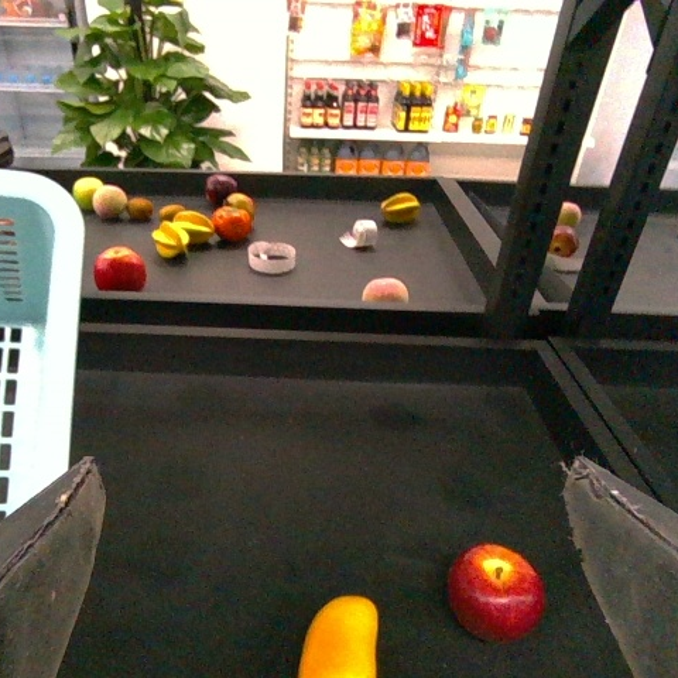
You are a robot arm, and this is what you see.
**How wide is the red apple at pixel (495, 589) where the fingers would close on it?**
about 8.1cm

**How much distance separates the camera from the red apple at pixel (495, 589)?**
about 48.5cm

